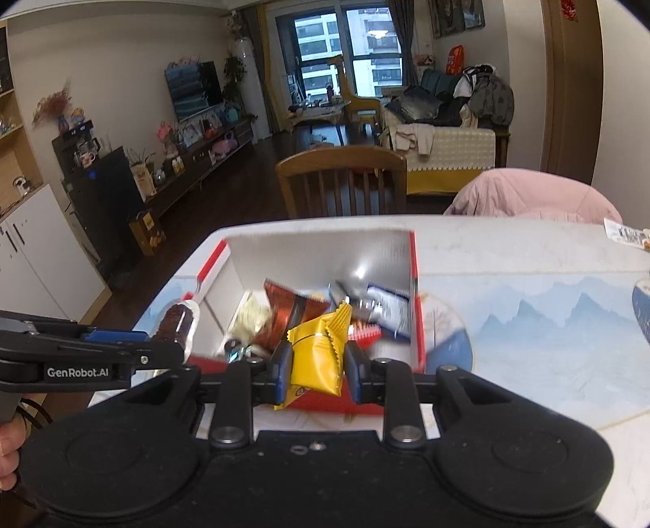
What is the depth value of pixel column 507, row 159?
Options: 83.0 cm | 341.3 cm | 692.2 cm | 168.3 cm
168.3 cm
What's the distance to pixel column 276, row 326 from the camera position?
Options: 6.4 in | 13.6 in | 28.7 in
13.6 in
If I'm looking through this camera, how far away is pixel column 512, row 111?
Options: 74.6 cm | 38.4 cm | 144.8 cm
144.8 cm
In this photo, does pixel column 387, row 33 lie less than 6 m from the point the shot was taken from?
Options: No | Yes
Yes
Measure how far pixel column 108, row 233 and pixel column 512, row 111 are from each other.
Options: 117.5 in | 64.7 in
117.5 in
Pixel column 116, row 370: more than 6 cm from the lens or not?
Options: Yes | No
Yes
